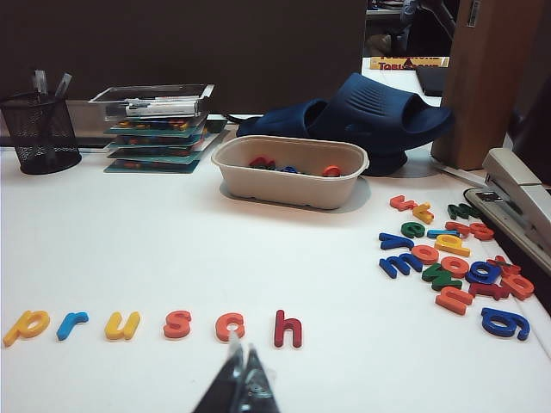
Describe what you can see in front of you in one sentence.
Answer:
Colourful lowercase letters are spread over a white table, some in a row at the front and others piled on the right, with a beige tub, dark blue clogs and a black mesh pen holder behind them.
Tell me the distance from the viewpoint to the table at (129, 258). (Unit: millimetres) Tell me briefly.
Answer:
The table at (129, 258) sits about 383 mm away.
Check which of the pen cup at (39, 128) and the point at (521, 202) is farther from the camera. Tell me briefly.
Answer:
The pen cup, I'd say.
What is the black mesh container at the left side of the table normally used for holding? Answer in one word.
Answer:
Pens
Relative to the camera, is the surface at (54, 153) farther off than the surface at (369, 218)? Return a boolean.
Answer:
True
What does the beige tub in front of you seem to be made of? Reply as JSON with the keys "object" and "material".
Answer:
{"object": "beige tub", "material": "plastic"}
